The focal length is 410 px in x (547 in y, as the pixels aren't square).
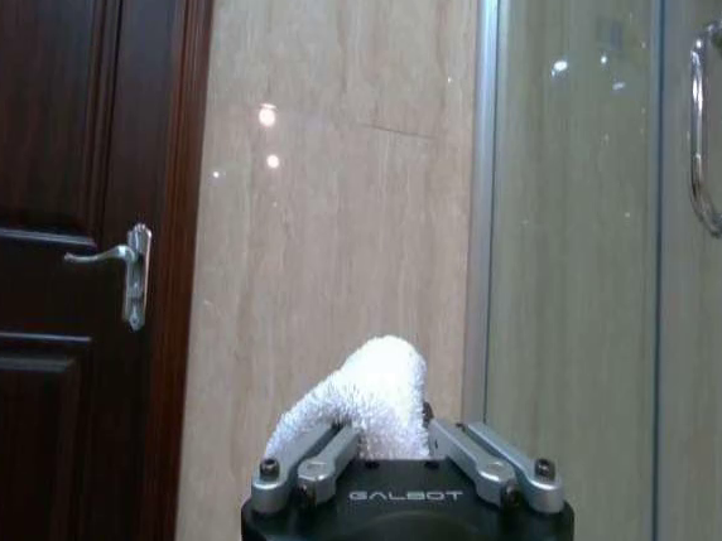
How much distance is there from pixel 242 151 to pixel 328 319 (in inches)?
10.74

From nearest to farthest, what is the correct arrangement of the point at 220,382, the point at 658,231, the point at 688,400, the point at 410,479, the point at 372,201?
the point at 410,479
the point at 688,400
the point at 658,231
the point at 220,382
the point at 372,201

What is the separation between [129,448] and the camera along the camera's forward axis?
0.76 meters

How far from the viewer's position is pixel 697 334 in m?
0.39

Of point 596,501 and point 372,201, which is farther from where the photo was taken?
point 372,201

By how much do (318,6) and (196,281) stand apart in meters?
0.45

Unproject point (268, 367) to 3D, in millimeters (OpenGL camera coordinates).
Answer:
(-164, -129, -720)

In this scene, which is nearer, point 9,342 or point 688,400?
point 688,400

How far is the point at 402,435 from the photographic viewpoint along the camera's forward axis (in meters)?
0.16

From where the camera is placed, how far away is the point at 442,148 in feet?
2.65

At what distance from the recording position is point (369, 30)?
79.2 centimetres

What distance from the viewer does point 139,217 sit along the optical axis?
0.79m

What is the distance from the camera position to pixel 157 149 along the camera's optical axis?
2.623ft

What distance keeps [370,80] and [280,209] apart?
0.26 metres

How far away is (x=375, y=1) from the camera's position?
798mm

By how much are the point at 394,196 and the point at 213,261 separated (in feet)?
1.12

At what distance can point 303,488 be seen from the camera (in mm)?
125

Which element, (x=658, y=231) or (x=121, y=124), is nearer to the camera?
(x=658, y=231)

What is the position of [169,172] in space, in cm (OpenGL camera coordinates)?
(-32.2, 12.4, -69.0)

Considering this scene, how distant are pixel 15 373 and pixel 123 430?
19.6cm

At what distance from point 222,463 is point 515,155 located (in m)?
0.70

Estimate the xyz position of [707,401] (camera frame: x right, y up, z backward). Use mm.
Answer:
(332, -94, -374)

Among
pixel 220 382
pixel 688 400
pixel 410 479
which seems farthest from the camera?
pixel 220 382
